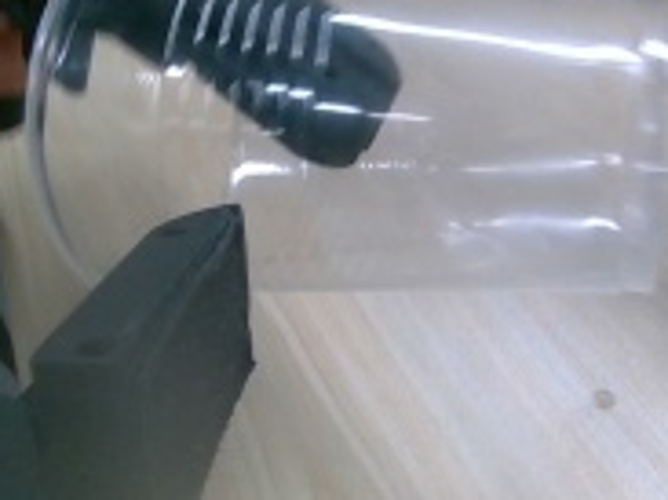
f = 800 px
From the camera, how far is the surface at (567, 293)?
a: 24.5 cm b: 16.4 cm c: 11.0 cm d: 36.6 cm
a: 24.5 cm

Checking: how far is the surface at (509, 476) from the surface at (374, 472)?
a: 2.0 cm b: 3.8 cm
b: 3.8 cm

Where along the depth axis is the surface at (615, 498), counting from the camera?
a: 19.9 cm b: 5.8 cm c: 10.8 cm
a: 19.9 cm

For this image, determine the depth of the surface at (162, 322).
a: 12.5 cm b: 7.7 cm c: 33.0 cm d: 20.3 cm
b: 7.7 cm

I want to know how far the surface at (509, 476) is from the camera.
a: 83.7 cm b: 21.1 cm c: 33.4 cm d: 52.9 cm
b: 21.1 cm

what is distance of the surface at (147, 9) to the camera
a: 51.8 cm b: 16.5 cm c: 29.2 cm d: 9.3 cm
b: 16.5 cm

